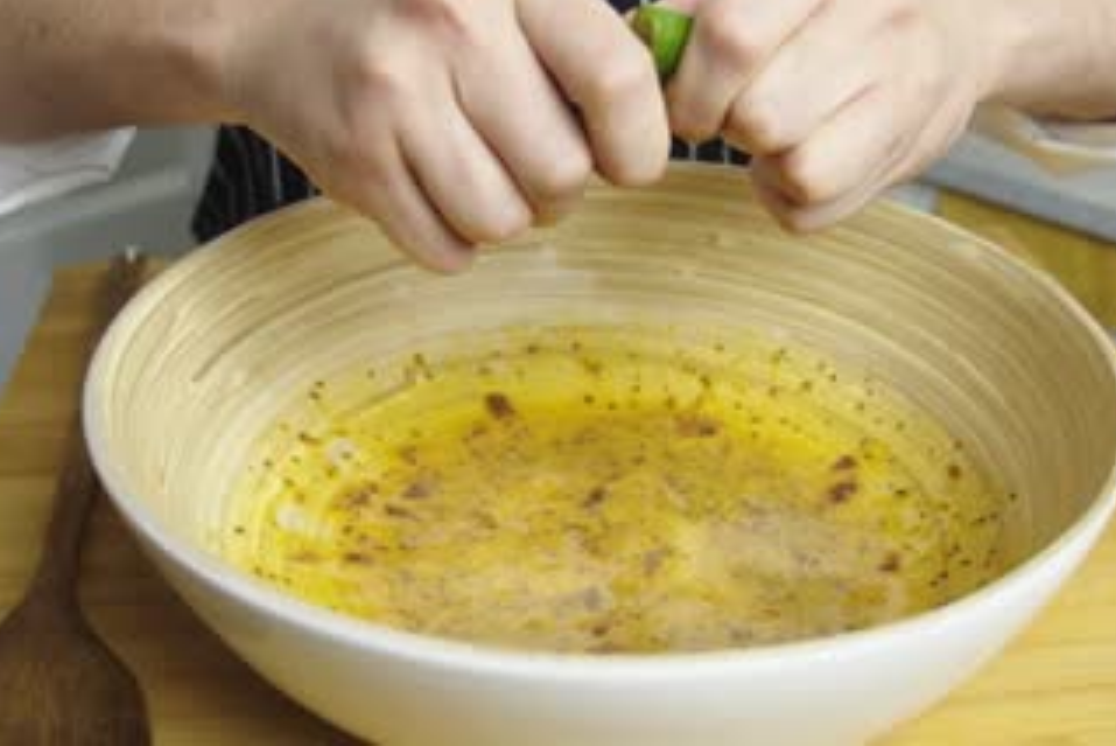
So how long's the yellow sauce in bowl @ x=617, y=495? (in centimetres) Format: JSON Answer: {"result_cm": 24.7}
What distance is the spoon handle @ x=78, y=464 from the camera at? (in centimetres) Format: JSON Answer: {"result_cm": 78.1}
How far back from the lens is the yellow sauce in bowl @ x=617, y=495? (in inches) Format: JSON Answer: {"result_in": 29.5}
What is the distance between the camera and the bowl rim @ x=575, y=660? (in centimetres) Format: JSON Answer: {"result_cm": 58.1}
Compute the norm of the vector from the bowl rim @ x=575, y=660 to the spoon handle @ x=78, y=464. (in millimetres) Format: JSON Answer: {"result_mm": 265}
